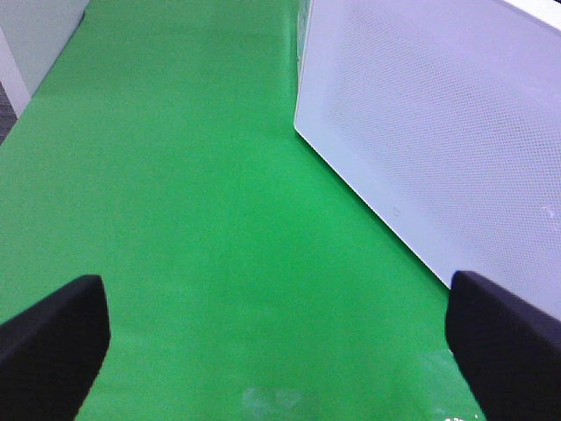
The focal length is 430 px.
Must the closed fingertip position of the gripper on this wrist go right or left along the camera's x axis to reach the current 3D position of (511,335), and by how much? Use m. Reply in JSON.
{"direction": "right", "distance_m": 0.050}

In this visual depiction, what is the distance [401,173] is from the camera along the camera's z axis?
0.399m

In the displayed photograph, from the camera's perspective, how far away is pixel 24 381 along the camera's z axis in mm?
83

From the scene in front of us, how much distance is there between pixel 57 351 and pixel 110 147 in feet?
1.460

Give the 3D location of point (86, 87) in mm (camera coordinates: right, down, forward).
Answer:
(-255, -138, 578)

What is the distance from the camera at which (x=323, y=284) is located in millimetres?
404

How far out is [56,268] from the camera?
1.302 feet

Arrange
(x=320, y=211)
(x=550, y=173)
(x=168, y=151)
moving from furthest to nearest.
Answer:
(x=168, y=151)
(x=320, y=211)
(x=550, y=173)

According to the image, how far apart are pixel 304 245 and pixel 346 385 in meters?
0.135

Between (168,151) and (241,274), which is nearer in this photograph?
(241,274)

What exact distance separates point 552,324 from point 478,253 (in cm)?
29.0

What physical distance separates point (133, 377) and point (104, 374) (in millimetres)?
23

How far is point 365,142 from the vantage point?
427 mm

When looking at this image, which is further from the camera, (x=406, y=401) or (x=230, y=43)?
(x=230, y=43)

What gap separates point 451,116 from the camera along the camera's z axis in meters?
0.329

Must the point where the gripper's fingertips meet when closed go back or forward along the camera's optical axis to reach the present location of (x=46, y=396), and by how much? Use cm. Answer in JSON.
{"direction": "back", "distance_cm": 2.9}

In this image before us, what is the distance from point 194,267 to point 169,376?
99 millimetres

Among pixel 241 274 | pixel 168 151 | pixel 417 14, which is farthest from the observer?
pixel 168 151

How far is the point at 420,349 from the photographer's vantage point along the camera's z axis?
36.9cm

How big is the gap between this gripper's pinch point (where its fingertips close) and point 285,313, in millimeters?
272

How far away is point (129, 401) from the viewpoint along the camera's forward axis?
0.328 metres

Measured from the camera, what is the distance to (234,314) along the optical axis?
37.9 cm

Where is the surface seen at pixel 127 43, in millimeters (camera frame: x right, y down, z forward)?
(-227, -222, 655)

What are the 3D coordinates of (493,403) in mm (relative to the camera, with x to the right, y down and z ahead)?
(50, 49, 101)

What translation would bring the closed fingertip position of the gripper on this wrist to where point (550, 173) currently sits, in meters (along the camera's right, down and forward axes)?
(0.175, -0.043, 0.161)

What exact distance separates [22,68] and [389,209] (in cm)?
46.8

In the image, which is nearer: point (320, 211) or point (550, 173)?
point (550, 173)
